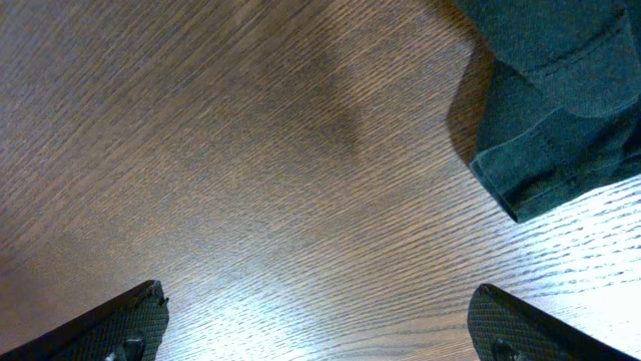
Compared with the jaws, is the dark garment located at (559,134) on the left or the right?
right

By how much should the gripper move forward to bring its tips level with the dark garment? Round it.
0.05 metres

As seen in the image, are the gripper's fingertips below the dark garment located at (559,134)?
yes

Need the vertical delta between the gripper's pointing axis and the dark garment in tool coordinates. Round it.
up by 0.04 metres

